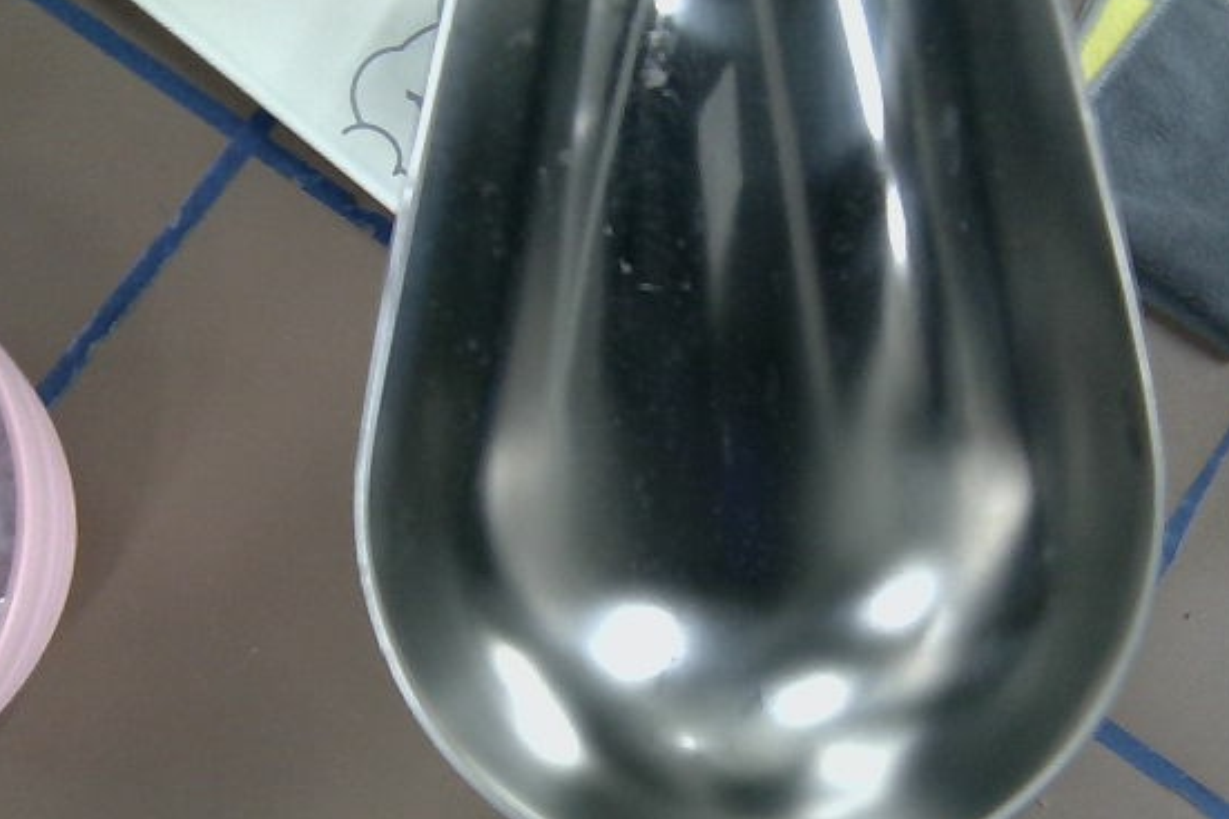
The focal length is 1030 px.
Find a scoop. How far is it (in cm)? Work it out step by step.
Pixel: (759, 463)
Opposite edges: (357, 517), (1156, 517)
Span in the image = 1156 - 357 = 799 px
Real span ~ 11.3 cm
Distance from the camera = focal length * real span / span in the image = 1030 * 11.3 / 799 = 14.6 cm
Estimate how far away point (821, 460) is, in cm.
15.3
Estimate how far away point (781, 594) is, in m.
0.150
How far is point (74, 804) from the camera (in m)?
0.386
